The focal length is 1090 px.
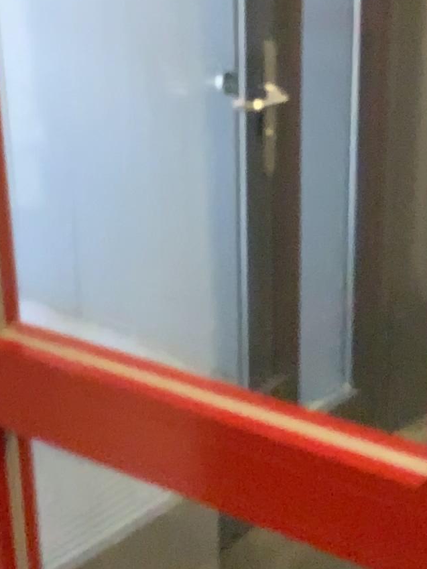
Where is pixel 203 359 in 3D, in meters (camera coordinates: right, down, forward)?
(-0.02, 0.13, 1.89)

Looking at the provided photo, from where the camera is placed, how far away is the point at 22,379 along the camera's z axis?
1.07 metres

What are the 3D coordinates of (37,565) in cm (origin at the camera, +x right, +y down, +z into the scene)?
(-20, 32, 127)

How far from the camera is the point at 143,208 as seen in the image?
5.30 ft

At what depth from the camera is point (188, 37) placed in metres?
1.64

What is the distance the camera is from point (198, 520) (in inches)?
78.7

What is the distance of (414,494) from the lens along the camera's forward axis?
82cm

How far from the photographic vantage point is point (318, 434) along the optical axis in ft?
2.95

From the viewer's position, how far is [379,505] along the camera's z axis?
0.85 m

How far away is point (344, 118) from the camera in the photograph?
111 inches

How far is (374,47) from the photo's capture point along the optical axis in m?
2.72
